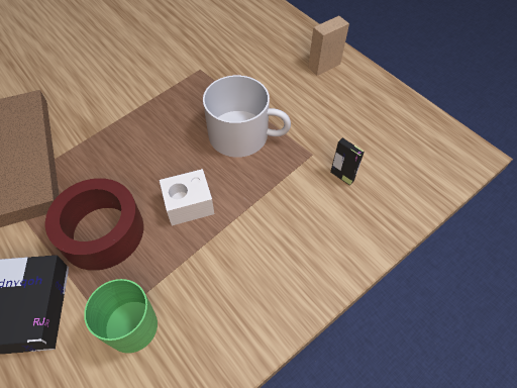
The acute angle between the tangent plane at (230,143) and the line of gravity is 1°.
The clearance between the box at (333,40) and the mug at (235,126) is 6 inches.
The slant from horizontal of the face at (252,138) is 89°.
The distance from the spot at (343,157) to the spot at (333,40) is 9 inches.
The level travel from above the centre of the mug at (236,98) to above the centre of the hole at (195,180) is 5 inches.
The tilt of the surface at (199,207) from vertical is 1°.
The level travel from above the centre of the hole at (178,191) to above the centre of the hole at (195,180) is 1 inch.
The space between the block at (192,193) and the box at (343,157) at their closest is 7 inches.
